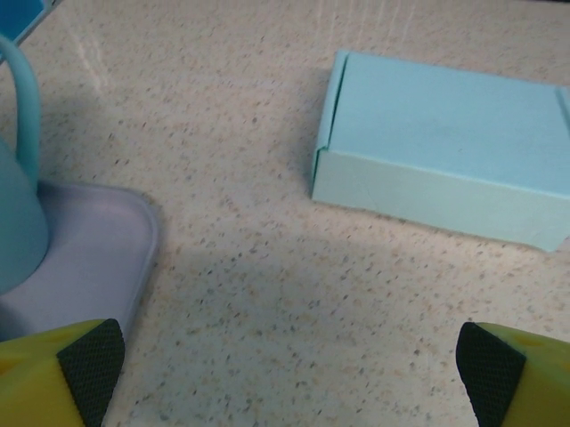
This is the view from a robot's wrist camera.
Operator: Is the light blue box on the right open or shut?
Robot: The light blue box is shut.
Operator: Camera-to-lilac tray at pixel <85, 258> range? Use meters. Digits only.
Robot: 0.186
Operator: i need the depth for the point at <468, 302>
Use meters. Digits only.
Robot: 0.189
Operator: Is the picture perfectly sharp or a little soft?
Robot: A little soft and grainy
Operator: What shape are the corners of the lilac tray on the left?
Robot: The visible corner of the tray is rounded.
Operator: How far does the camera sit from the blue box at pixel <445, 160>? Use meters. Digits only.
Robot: 0.188
